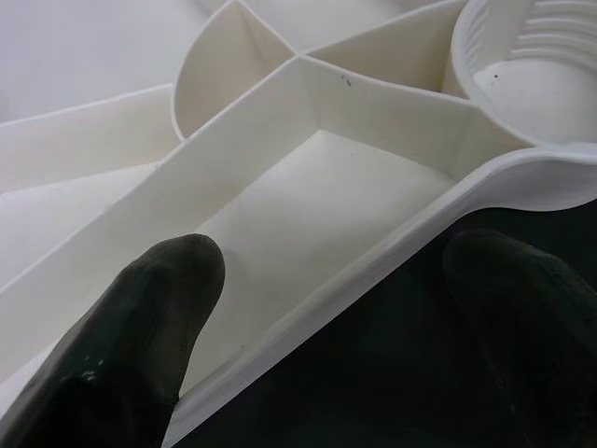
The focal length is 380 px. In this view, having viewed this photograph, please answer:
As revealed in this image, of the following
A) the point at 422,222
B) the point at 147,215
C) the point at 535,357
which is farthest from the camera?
the point at 147,215

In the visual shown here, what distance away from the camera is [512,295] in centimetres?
7.0

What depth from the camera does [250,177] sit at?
0.128m

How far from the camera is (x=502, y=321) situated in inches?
2.82

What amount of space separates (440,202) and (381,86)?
0.041 meters

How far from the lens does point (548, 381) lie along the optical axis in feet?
0.204

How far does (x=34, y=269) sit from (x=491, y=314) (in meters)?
0.122

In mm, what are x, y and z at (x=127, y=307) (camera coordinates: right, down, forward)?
(-29, 14, 62)

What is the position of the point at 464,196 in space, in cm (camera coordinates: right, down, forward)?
(3.6, -0.6, 8.3)

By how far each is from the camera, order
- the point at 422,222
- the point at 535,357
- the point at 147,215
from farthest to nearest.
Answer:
the point at 147,215 → the point at 422,222 → the point at 535,357

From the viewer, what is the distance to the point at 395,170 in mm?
119

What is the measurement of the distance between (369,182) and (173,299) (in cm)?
7.3

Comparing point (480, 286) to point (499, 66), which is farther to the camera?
point (499, 66)

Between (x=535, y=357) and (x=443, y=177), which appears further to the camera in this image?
(x=443, y=177)

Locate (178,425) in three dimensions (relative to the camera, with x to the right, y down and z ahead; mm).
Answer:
(-26, 42, 78)

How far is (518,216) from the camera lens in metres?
0.106

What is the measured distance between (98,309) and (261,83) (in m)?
0.087

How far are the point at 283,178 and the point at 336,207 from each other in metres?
0.022

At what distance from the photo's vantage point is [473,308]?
8.3 centimetres

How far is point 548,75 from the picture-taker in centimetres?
12.2

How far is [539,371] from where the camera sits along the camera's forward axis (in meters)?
0.064

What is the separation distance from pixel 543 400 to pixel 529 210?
0.058m
